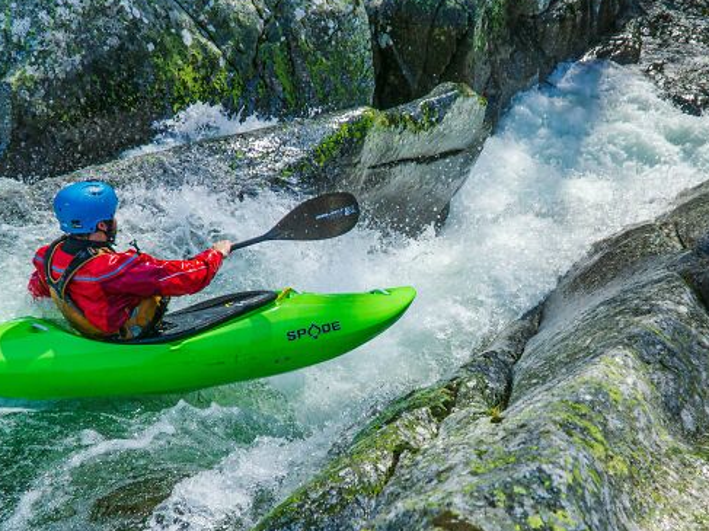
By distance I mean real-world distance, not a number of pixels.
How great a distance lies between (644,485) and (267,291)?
10.9ft

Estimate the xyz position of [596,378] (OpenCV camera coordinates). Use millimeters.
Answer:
(1131, 531, 3368)

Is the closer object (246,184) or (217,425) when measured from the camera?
(217,425)

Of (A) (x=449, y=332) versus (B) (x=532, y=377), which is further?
(A) (x=449, y=332)

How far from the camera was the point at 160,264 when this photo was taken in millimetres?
4783

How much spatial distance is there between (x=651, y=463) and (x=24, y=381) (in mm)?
3796

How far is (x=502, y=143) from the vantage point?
10.9m

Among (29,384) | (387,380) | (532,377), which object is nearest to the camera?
(532,377)

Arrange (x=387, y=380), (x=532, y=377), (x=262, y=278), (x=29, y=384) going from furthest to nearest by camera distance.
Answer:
(x=262, y=278), (x=387, y=380), (x=29, y=384), (x=532, y=377)

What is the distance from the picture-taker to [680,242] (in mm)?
6540

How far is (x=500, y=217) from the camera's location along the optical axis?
916cm

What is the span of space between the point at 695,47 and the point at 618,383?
1153cm

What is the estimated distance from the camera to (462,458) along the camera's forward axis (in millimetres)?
2916

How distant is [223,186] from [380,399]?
257 centimetres

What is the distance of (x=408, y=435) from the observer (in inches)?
139

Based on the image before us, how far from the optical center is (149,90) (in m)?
7.49

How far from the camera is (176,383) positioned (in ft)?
16.6

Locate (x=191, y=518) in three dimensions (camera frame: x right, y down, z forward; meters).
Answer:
(-0.80, 1.25, 3.68)

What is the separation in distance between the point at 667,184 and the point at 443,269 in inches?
153

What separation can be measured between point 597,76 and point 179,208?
8355 mm

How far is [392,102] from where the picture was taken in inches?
381

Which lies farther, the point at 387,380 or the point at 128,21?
the point at 128,21

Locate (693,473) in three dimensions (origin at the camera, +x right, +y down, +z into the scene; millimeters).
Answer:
(1478, 908, 3123)
